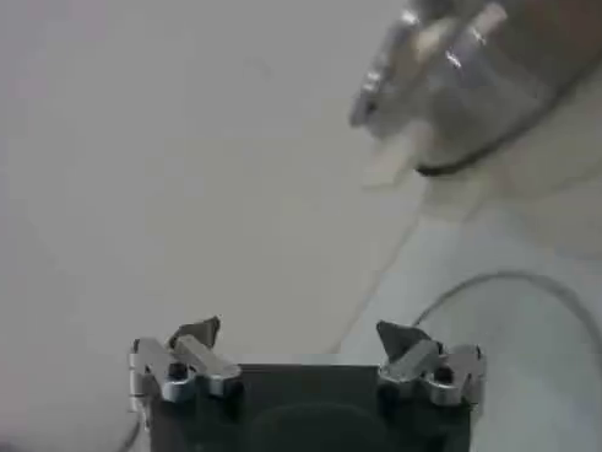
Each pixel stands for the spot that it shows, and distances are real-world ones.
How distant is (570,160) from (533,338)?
0.537ft

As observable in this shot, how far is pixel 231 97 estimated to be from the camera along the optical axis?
615mm

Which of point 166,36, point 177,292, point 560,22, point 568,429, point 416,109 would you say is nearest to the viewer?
point 560,22

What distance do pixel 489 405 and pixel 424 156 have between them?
0.228 metres

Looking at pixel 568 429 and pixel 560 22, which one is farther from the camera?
pixel 568 429

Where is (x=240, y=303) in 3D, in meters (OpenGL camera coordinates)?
(-0.101, -0.130, -0.675)

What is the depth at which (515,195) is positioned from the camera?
294mm

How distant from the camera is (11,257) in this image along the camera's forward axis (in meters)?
0.623

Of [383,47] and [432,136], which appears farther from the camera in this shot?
[383,47]

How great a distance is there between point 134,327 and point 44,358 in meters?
0.162

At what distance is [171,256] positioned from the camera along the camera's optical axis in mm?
649

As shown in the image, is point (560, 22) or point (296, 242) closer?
point (560, 22)

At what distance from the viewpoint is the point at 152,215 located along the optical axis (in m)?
0.635

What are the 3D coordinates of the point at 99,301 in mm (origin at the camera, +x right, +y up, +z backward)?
(-333, -125, -650)

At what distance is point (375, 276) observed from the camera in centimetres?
68.7

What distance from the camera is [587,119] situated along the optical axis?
8.85 inches

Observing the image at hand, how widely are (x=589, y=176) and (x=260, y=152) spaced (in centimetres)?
45.6

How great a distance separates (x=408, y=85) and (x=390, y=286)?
44.0cm

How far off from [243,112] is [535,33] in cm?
47.9

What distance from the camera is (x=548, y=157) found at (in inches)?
9.94

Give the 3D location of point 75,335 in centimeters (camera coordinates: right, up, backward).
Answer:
(-37.8, -18.4, -65.5)

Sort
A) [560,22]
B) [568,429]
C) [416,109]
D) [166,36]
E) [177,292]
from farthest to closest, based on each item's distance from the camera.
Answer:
[177,292], [166,36], [568,429], [416,109], [560,22]

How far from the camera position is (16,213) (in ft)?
2.007
